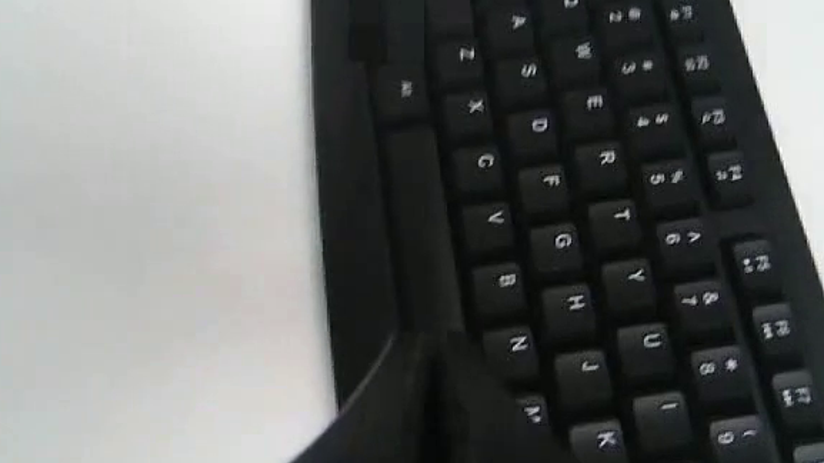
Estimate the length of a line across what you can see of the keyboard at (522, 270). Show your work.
Real span ~ 14.4 cm
Edge pixels: (327, 292), (806, 240)
Span in pixels = sqrt((806 - 327)**2 + (292 - 240)**2) = 482 px
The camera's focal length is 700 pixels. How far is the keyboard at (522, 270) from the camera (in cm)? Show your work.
Depth = focal length * real span / span in pixels = 700 * 14.4 / 482 = 20.9 cm
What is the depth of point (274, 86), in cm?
24.2
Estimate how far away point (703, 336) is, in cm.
20.1
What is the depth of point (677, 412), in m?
0.193
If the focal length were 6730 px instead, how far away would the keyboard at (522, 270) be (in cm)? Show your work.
Depth = focal length * real span / span in pixels = 6730 * 14.4 / 482 = 201.1 cm
